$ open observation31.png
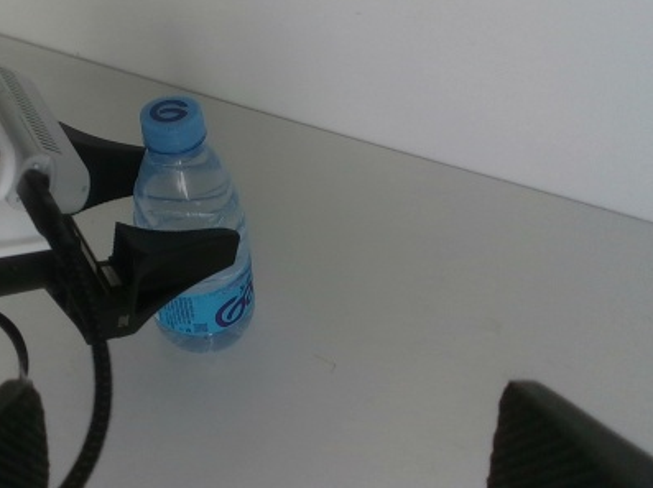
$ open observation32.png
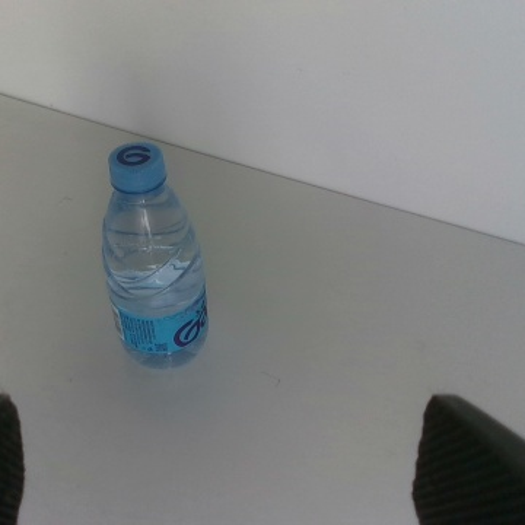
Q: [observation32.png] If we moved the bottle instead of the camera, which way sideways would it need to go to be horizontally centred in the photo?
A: right
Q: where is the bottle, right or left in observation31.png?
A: left
